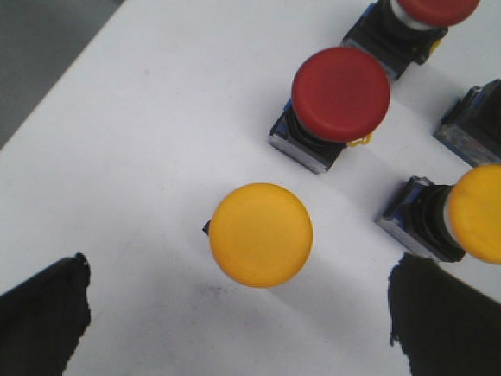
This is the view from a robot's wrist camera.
### Dragging a cursor across the photo from the right edge to the left edge, which would it pass first, the yellow button @ [262, 234] or the red button @ [340, 93]?
(A) the yellow button
(B) the red button
B

### Working rightmost-first in the camera view, which should be grasped before the other, the red button @ [340, 93] or the yellow button @ [262, 234]?
(A) the red button
(B) the yellow button
A

### If the picture were flipped upside down, would the red button @ [340, 93] be above the yellow button @ [262, 234]?
(A) no
(B) yes
A

